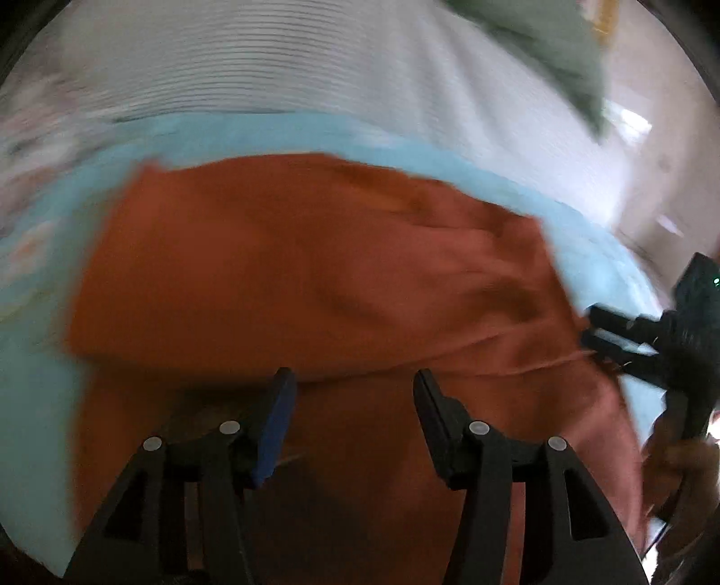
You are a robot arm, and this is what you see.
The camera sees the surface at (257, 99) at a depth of 33 centimetres.
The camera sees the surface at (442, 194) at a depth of 33 centimetres.
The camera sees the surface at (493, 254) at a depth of 29 centimetres.
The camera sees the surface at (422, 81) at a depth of 33 centimetres.
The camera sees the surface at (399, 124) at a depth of 39 centimetres.
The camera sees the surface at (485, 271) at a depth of 27 centimetres.
